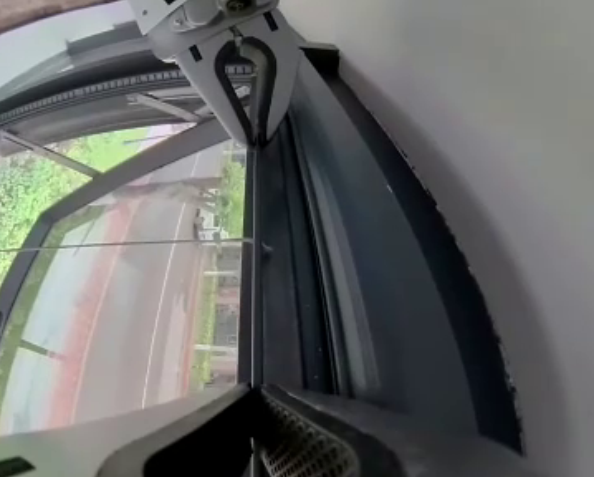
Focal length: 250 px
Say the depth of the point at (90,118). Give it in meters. 0.396 meters
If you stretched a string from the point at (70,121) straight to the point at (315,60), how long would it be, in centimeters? 51.8 centimeters
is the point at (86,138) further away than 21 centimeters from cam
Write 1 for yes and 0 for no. 1
